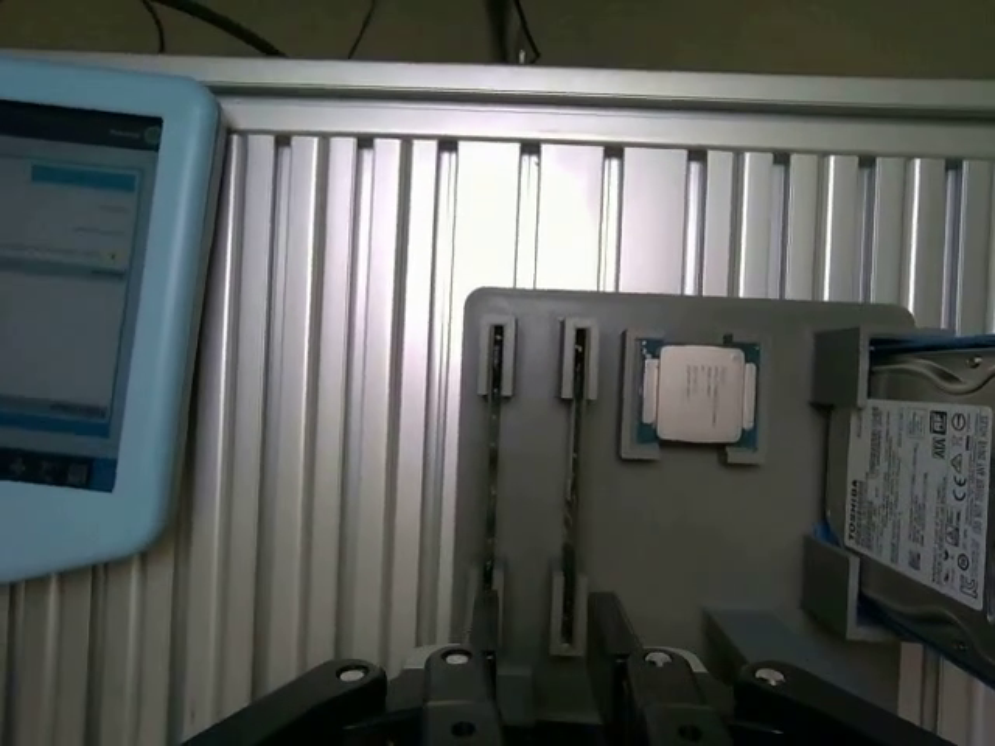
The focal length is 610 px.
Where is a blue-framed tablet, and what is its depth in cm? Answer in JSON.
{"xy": [109, 151], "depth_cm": 26.4}
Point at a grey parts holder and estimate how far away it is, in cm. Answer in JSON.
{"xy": [686, 529], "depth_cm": 28.1}
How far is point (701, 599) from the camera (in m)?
0.281
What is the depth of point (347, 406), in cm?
29.5
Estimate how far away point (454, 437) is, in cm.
29.2
